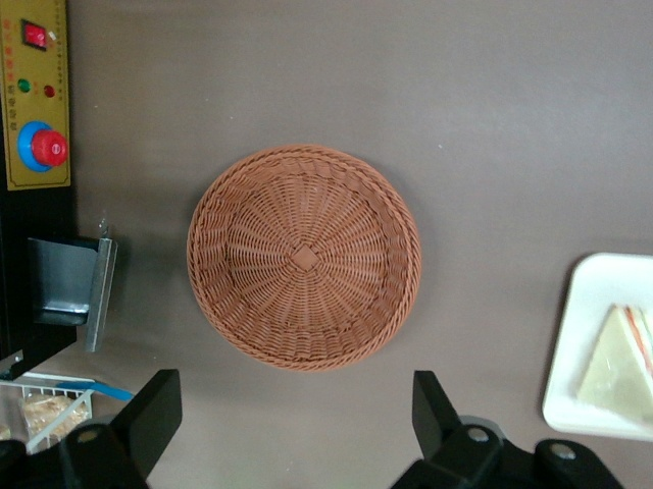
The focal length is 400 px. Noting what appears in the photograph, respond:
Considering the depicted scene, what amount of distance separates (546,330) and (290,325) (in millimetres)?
353

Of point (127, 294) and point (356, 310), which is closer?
point (356, 310)

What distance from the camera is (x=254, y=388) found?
607 millimetres

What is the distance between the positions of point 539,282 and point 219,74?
49.5 centimetres

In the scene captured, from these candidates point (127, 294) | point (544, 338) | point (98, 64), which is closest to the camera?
point (98, 64)

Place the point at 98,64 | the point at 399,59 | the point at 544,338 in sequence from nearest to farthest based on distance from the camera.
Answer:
the point at 399,59, the point at 98,64, the point at 544,338

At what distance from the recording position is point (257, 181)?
0.500 m

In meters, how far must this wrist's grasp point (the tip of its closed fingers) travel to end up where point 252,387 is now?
0.483

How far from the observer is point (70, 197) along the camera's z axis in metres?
0.535

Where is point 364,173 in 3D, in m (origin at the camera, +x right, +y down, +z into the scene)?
(0.041, -0.087, 0.453)

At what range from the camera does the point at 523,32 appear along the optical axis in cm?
45.3

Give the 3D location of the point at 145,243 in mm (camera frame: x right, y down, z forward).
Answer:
(-262, -8, 561)

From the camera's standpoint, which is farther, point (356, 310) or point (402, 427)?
point (402, 427)

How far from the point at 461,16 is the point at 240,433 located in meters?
0.661

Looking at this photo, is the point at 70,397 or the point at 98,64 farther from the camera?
the point at 70,397

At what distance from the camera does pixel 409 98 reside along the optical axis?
482 millimetres

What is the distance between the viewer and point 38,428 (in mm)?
624

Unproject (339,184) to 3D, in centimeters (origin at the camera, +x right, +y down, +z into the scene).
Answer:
(1.3, -8.2, 50.0)

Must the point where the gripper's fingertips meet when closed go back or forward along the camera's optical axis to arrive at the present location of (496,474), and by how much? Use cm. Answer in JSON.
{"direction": "back", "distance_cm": 6.9}

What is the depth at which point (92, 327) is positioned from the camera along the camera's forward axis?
49.3 cm

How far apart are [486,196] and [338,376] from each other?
1.080ft

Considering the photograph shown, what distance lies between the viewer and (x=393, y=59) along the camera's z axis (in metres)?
0.472

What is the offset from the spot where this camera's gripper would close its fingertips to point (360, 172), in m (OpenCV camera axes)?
(0.048, -0.141, 0.289)

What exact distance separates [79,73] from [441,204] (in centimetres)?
49.8

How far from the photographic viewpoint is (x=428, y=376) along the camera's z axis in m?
0.139

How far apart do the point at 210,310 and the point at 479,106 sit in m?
0.424

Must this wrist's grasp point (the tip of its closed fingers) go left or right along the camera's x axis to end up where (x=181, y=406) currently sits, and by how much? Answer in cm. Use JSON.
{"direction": "left", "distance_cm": 4.6}
